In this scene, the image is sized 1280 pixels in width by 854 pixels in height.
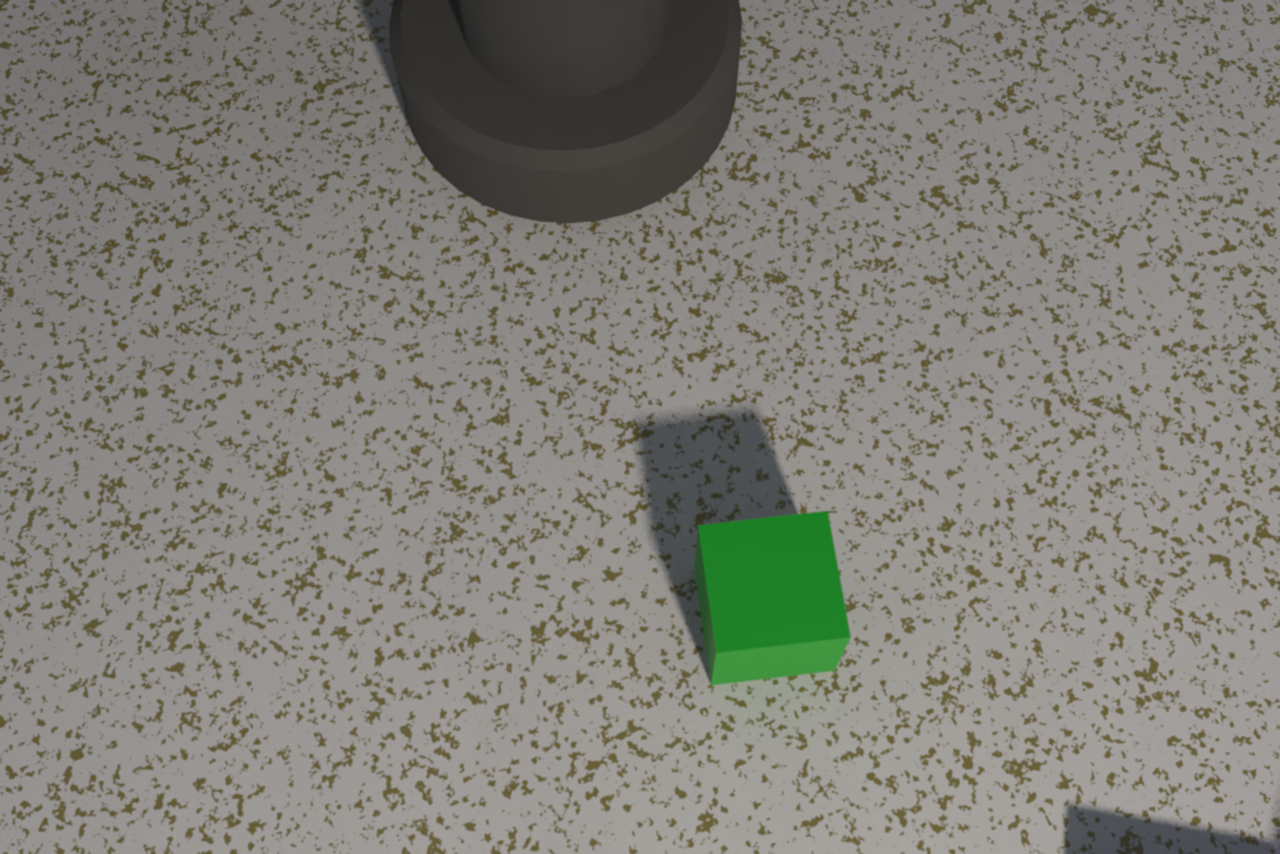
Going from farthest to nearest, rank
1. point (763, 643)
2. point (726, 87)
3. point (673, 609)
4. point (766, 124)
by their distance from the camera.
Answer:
point (766, 124), point (726, 87), point (673, 609), point (763, 643)

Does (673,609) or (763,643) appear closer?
(763,643)

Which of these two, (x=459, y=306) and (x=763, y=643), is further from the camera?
(x=459, y=306)

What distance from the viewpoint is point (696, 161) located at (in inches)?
16.65

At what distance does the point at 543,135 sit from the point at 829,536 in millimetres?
137

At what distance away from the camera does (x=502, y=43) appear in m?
0.387

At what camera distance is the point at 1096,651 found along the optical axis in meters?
0.374

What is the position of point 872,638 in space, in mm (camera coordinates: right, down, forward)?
(60, 55, 376)

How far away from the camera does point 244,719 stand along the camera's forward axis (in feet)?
1.207

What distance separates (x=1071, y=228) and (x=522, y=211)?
0.529ft

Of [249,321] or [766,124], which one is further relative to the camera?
[766,124]

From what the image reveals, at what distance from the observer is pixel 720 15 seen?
0.414 metres

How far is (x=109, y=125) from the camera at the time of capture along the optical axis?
441mm

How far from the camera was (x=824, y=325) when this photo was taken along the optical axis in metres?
0.413

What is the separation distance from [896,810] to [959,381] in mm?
121

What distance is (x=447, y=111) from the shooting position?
401mm

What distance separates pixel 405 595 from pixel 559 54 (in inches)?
5.88

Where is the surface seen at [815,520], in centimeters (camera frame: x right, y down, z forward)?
(4.3, 2.3, 35.5)

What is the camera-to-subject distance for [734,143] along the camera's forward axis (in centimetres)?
43.8

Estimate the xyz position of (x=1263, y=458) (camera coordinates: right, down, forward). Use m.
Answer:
(0.171, 0.009, 0.395)

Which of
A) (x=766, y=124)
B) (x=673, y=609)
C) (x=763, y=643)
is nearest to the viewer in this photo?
(x=763, y=643)

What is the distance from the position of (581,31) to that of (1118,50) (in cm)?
18.1

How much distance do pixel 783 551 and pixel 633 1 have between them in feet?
0.486
